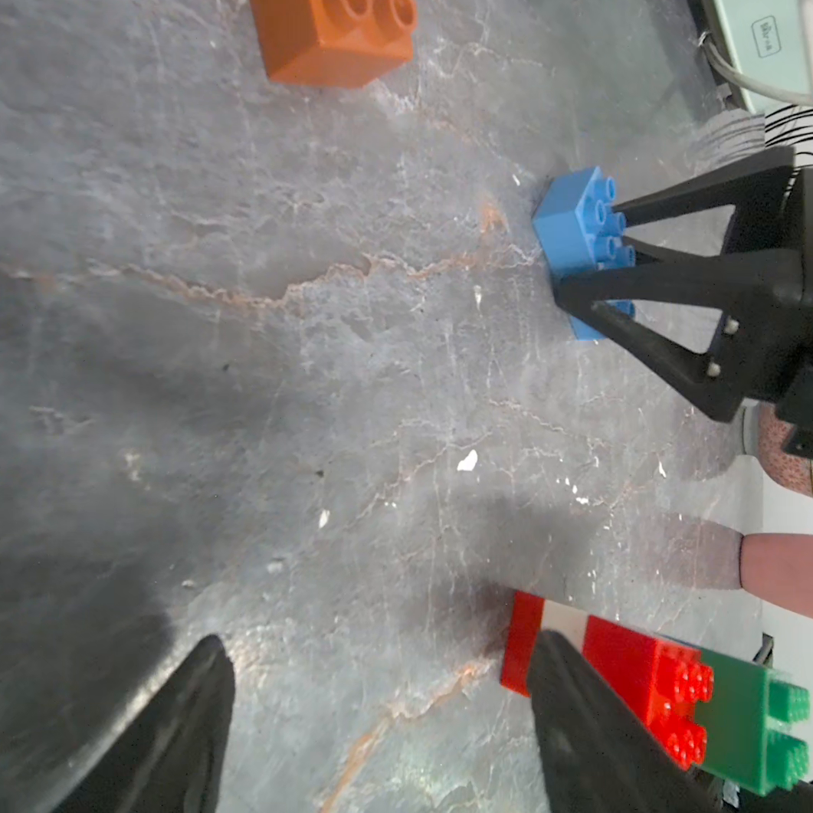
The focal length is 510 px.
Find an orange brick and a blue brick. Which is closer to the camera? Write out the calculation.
Orange brick: pixel (335, 13), depth ≈ 10.7 cm
Blue brick: pixel (580, 230), depth ≈ 20.1 cm
Comparison: 10.7 < 20.1
Closer to the camera: orange brick
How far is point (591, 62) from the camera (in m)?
0.258
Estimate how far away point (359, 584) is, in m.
0.138
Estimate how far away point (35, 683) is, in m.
0.084
